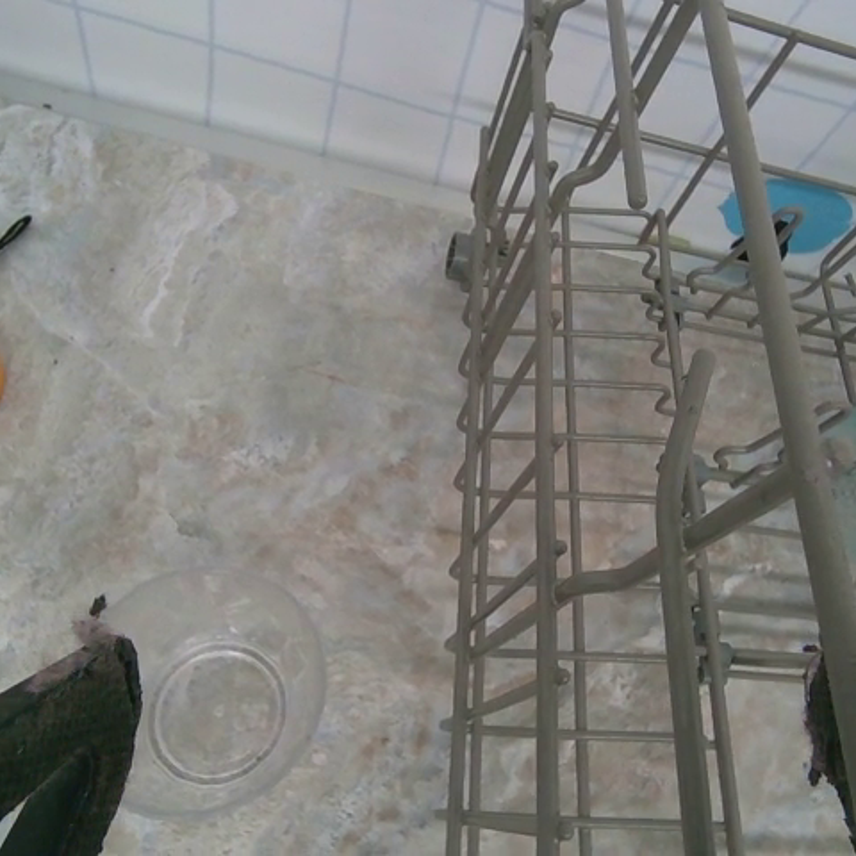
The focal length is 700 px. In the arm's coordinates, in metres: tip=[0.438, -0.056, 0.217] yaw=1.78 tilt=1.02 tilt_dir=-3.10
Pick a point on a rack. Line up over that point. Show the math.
Rack: pixel (616, 330)
Spot straight below the gripper: (337, 772)
Error right in the picture ≈ 0.142 m
Error up in the picture ≈ 0.235 m
Picture right, in the arm's axes = (cos(yaw), sin(yaw)) = (cos(1.78), sin(1.78)) = (-0.208, 0.978)
Picture up, in the arm's axes = (-sin(yaw), cos(yaw)) = (-0.978, -0.208)
Move = error right * picture right + error up * picture up = 0.142 * (-0.208, 0.978) + 0.235 * (-0.978, -0.208) = (-0.259, 0.090) m
New position = tip + move = (0.438, -0.056) + (-0.259, 0.090) = (0.179, 0.034) m
Distance to move = sqrt((-0.259)^2 + 0.090^2) = 0.274 m
Lined up to begin with (within 0.02 m)? 0.274 >= 0.02, so no
